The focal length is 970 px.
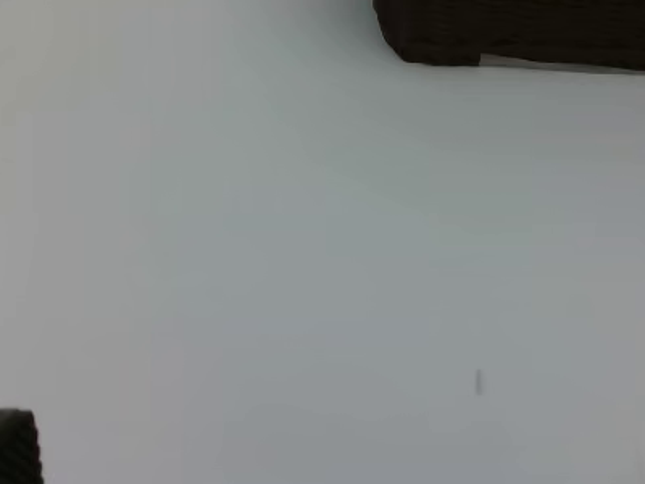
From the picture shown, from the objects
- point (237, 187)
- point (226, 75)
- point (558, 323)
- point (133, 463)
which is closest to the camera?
point (133, 463)

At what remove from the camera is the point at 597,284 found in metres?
0.451

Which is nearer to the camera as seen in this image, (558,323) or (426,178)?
(558,323)

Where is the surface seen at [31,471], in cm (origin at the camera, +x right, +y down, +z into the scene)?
(-3.5, 2.7, 12.0)

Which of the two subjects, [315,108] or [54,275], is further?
[315,108]

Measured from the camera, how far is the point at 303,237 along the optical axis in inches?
18.27

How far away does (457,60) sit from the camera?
53.1 cm

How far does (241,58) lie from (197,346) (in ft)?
0.596

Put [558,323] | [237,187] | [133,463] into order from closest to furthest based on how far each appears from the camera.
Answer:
1. [133,463]
2. [558,323]
3. [237,187]

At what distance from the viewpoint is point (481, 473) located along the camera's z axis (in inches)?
15.61

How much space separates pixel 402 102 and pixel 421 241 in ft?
0.303

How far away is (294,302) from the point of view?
442 millimetres

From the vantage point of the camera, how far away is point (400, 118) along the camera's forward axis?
1.680 ft

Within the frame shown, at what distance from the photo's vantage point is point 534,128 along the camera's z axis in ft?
1.674

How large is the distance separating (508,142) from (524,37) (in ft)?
0.188

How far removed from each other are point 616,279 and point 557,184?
6.0cm

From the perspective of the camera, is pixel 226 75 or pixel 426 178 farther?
pixel 226 75

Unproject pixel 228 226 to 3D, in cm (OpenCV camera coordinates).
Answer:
(-4.5, -0.7, 46.7)

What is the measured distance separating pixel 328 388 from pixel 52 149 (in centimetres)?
19.1

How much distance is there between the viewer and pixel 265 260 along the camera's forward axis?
456 mm

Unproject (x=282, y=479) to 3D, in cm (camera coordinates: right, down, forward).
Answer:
(-1.6, 9.4, 39.3)

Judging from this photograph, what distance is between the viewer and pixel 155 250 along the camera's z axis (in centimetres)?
45.8

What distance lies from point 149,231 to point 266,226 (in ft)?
0.182
